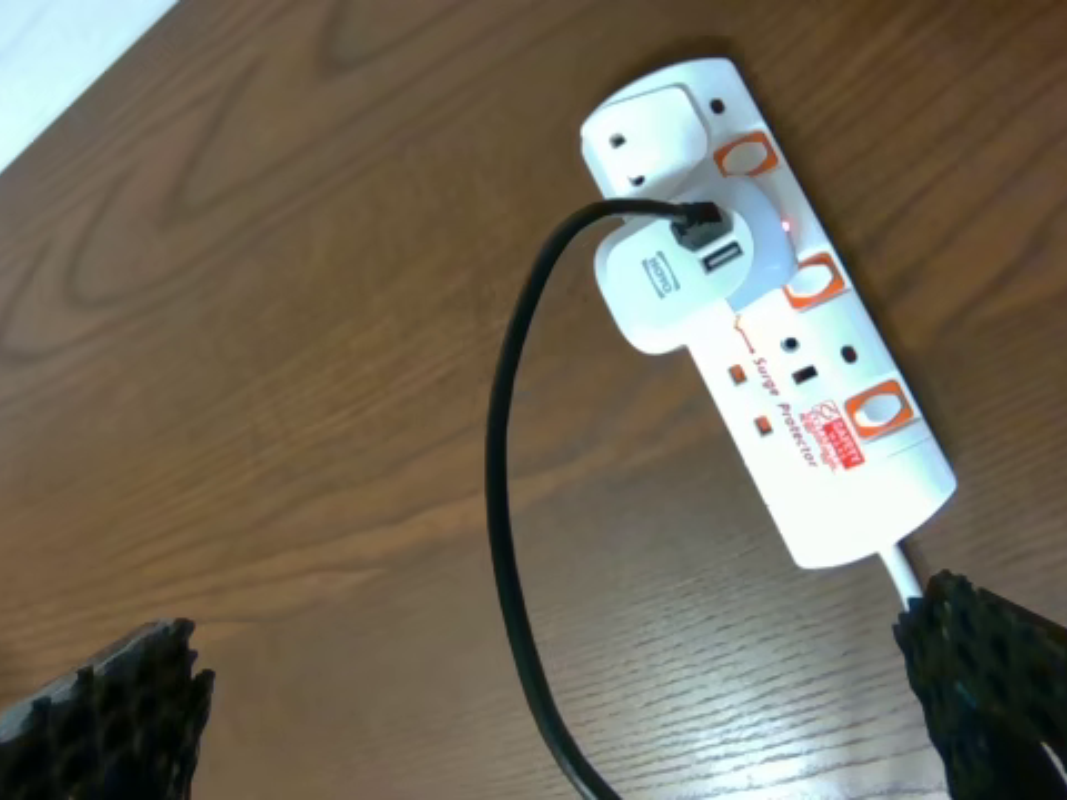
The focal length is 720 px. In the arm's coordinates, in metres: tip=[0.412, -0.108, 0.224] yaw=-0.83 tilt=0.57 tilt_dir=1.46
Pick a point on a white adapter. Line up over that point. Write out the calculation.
White adapter: pixel (761, 310)
Going straight down, the gripper lands at: (739, 474)
Gap right in the picture ~ 0.011 m
Gap up in the picture ~ 0.067 m
Picture right, in the arm's axes = (cos(yaw), sin(yaw)) = (cos(-0.83), sin(-0.83)) = (0.675, -0.738)
Picture up, in the arm's axes = (-sin(yaw), cos(yaw)) = (0.738, 0.675)
Move = gap right * picture right + gap up * picture up = 0.011 * (0.675, -0.738) + 0.067 * (0.738, 0.675) = (0.057, 0.037) m
Target = tip + move = (0.412, -0.108) + (0.057, 0.037) = (0.469, -0.071) m
Distance to move = sqrt(0.057**2 + 0.037**2) = 0.068 m
Lined up before the move (within 0.02 m)? 0.068 >= 0.02, so no
